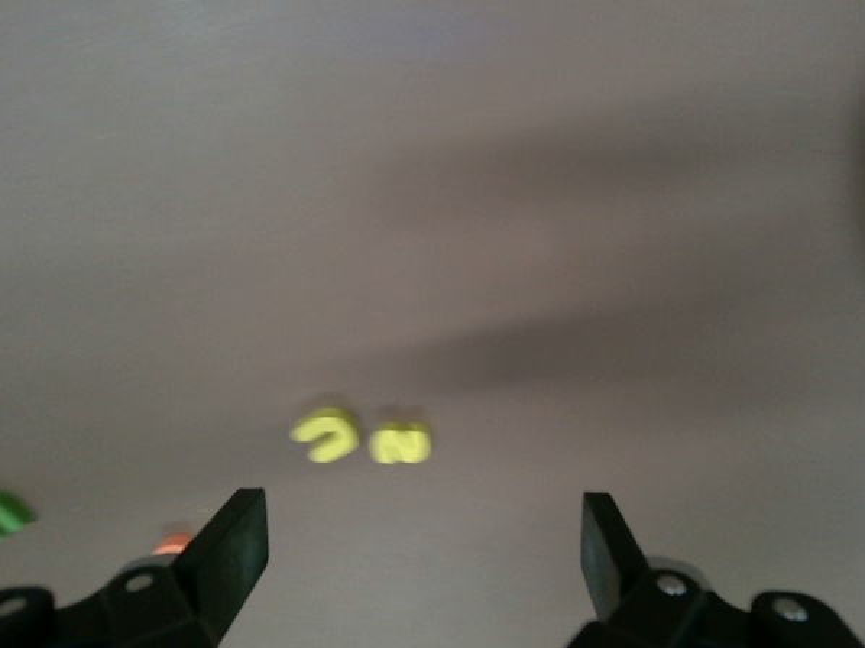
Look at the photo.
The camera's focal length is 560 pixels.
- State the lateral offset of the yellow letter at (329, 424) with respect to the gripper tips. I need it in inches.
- 2.1 inches left
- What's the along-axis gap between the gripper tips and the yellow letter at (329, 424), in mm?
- 99 millimeters
